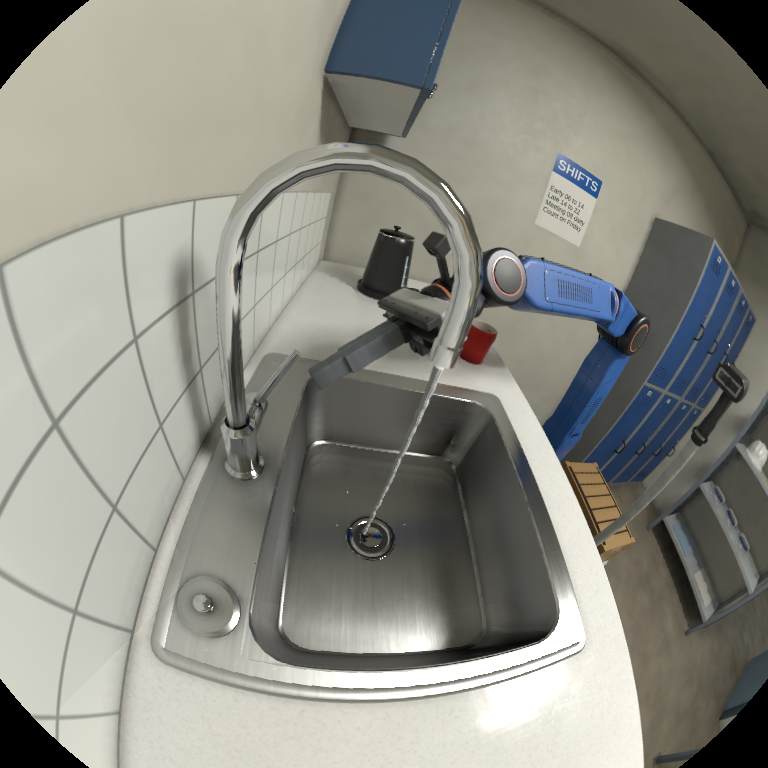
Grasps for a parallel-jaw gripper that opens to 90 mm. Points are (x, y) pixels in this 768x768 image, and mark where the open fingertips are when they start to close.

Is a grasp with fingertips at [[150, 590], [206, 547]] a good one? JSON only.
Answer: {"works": false, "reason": "misses"}

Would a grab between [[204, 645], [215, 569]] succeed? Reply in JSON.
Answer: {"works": true}

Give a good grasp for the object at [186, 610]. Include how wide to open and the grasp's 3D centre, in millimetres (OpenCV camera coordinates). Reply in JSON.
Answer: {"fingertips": [[180, 630], [238, 584]], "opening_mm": 86, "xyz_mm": [-171, 219, 189]}

